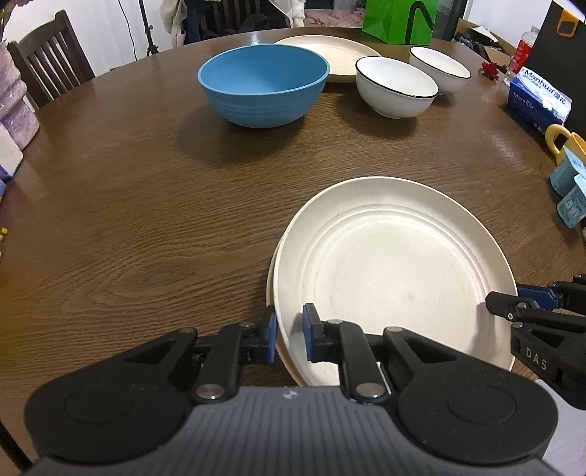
Which is the more distant of the top plate at 396,278 and pixel 262,57? Tell me briefly.
Answer:
Pixel 262,57 is more distant.
How far are pixel 457,84 and the top plate at 396,278 from each other, in cm? Tell me briefly.
Answer:
roughly 37.3cm
pixel 100,405 or pixel 229,171 nearer to camera
Tell me briefly.
Answer:
Pixel 100,405 is closest.
If you measured straight from pixel 229,171 to pixel 385,141 with a ruler, what would you get, in cm? Tell me briefly.
Answer:
Straight line: 18.8cm.
quick q: pixel 457,84 under 17cm from the cam?
Answer:
no
